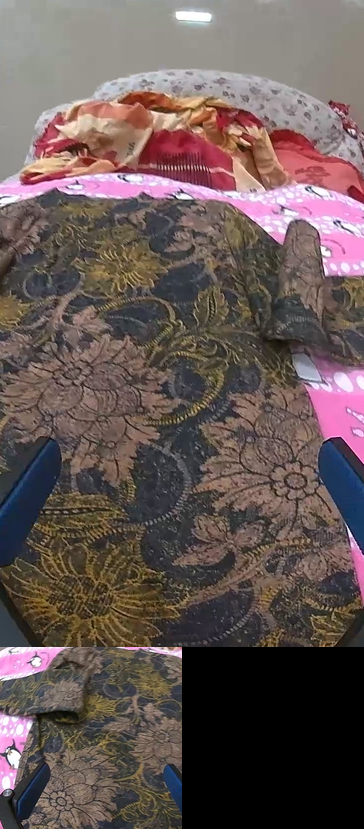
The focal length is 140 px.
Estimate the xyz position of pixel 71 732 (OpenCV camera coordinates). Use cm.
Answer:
(-3.3, -0.8, 22.9)

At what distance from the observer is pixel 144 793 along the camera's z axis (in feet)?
0.54

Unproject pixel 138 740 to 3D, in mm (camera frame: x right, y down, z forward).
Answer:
(78, 5, 215)

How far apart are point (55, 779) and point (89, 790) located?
0.05 m

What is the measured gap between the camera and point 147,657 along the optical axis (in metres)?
0.32

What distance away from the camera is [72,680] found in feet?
0.94

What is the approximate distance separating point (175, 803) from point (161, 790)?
0.097 feet

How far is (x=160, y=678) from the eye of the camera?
0.29 metres

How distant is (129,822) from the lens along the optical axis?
0.475 ft

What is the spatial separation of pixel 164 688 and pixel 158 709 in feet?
0.23

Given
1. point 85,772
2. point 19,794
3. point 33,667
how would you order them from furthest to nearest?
point 33,667, point 85,772, point 19,794

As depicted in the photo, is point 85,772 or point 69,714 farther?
point 69,714

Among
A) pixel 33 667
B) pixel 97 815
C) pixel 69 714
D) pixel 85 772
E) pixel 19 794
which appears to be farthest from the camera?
pixel 33 667

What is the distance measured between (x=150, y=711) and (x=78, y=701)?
0.14 meters

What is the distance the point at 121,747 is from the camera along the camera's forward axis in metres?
0.21

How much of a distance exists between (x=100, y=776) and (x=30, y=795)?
0.12m

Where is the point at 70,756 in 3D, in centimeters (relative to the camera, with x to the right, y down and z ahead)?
(-3.1, 2.8, 20.7)

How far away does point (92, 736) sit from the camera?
0.734 feet

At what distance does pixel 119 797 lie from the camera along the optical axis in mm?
167

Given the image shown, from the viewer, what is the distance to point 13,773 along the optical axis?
0.637ft

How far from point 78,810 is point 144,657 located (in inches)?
15.66

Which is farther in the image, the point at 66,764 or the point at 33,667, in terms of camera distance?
the point at 33,667

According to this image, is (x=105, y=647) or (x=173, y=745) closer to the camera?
(x=173, y=745)
